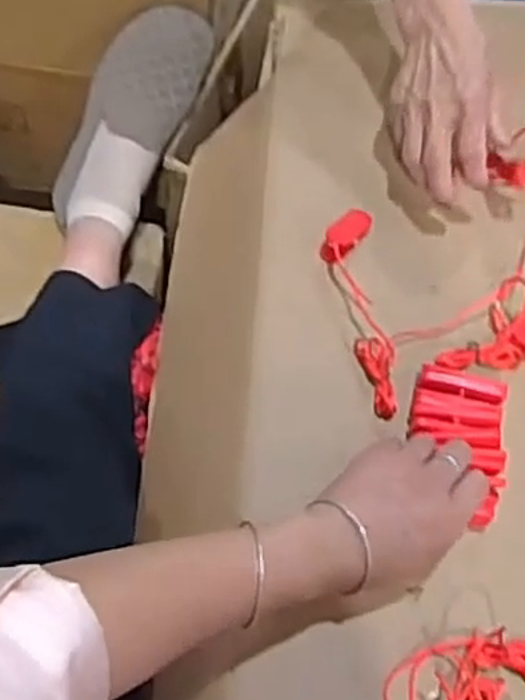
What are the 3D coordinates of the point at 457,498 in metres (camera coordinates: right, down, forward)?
(0.119, 0.091, 0.545)

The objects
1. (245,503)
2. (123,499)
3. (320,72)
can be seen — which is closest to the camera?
(245,503)

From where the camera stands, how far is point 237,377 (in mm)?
654

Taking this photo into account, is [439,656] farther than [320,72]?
No

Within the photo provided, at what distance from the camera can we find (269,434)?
24.85 inches

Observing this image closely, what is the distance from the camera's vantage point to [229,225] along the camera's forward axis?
727mm

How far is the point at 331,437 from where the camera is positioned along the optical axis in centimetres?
63.2

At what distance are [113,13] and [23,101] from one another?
0.531 ft

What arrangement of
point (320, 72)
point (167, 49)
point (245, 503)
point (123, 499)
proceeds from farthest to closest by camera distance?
point (167, 49) → point (320, 72) → point (123, 499) → point (245, 503)

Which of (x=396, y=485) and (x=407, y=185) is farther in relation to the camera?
(x=407, y=185)

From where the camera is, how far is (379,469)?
549 mm

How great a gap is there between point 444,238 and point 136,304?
0.265m

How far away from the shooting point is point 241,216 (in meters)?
0.723

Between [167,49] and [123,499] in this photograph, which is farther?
[167,49]

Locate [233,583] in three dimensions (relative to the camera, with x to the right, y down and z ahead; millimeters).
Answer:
(-15, 126, 472)

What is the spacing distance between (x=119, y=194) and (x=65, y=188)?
64 millimetres

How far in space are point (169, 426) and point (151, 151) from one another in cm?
29.6

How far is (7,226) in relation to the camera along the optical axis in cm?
89.1

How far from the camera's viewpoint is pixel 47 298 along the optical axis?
0.786 meters

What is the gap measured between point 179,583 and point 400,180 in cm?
39.4

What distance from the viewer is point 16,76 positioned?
98.7 cm

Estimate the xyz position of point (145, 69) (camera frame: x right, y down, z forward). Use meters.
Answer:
(-0.108, -0.258, 0.843)

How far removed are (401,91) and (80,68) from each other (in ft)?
1.328
